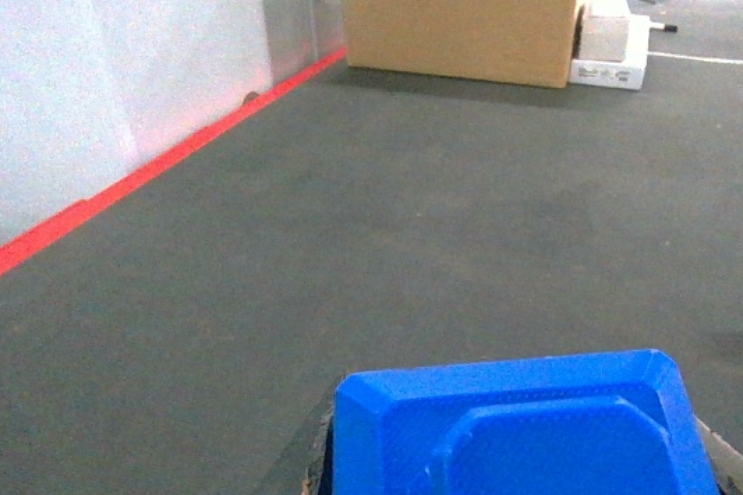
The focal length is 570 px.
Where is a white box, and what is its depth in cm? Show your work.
Location: (604, 14)
Edges: (581, 25), (628, 29)
Size in the image = √((628 − 581)² + (29 − 25)²) = 47 px
Physical size ≈ 8.9 cm
Depth = focal length × physical size / size in the image = 570 × 8.9 / 47 = 107.9 cm
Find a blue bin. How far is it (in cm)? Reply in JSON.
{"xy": [548, 471], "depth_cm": 6.5}
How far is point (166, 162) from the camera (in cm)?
82.1
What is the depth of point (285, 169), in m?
0.794
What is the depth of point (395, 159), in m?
0.826
